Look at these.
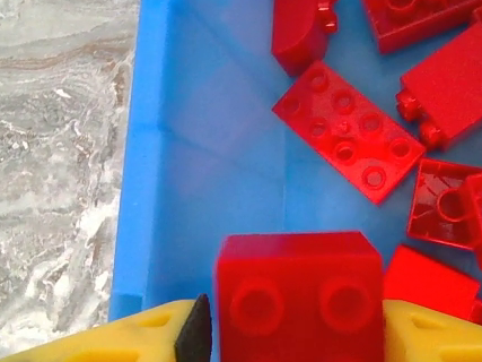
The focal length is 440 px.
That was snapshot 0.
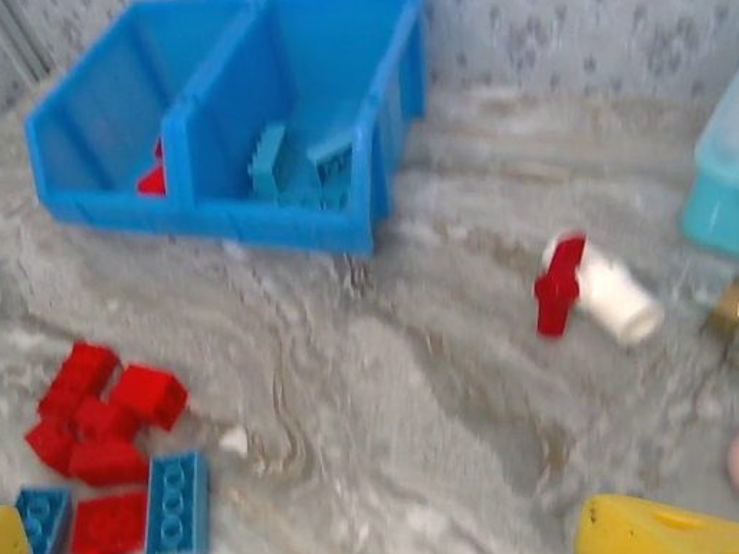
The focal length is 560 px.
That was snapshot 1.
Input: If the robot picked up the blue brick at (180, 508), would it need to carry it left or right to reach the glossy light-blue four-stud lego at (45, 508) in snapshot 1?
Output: left
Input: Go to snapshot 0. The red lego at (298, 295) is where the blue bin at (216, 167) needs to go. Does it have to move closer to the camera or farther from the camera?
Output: closer
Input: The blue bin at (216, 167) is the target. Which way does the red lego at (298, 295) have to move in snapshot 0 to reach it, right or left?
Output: left
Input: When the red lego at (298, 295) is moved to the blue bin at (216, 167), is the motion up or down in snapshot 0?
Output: up
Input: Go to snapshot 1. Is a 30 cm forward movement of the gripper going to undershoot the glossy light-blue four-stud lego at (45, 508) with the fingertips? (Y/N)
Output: N
